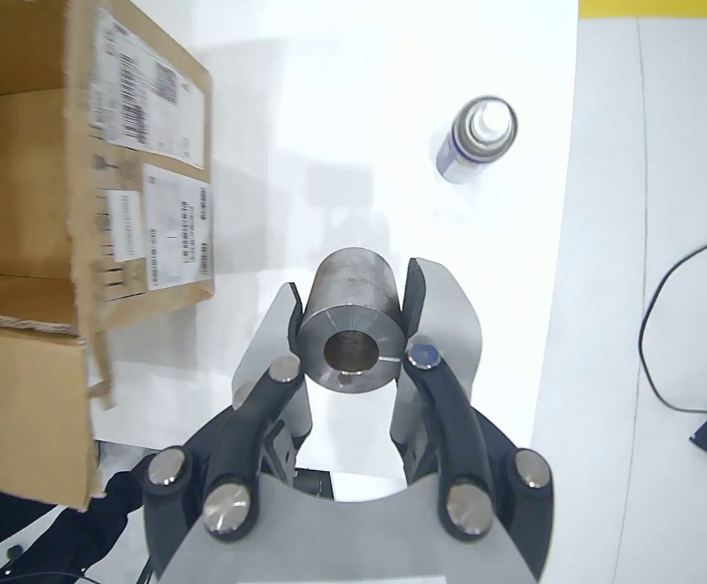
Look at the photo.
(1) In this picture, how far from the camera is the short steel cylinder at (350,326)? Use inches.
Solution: 4.2
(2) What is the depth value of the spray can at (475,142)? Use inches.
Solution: 8.1
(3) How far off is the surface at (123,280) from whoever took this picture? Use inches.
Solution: 9.4
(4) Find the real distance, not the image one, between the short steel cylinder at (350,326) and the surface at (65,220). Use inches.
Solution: 16.6
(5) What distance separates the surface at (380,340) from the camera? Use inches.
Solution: 4.2
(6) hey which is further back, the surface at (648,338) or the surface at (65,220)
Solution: surface at (648,338)
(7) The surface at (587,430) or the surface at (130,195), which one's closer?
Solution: surface at (130,195)
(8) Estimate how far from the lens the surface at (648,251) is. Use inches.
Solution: 32.6
